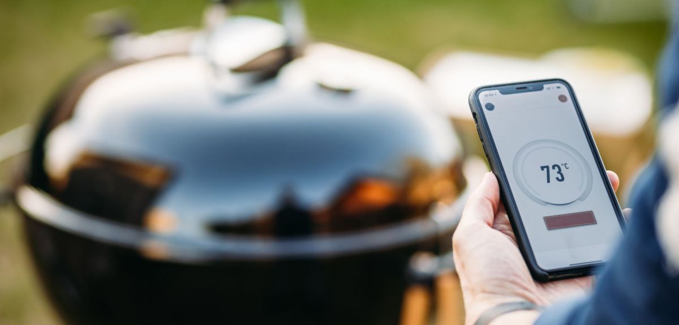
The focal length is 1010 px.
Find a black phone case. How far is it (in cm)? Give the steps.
Location: (508, 192)
Endpoints: (498, 84), (569, 276)
Span in the image = √((569 - 498)² + (276 - 84)²) = 205 px
Physical span ≈ 14.0 cm
Distance from the camera = focal length · physical span / span in the image = 1010 · 14.0 / 205 = 69.0 cm
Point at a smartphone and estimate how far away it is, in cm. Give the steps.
Location: (548, 176)
Endpoints: (511, 84), (587, 273)
Span in the image = √((587 - 511)² + (273 - 84)²) = 204 px
Physical span ≈ 14.3 cm
Distance from the camera = focal length · physical span / span in the image = 1010 · 14.3 / 204 = 70.8 cm
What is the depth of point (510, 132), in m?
0.725
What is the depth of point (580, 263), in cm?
69.6
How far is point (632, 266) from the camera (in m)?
0.503
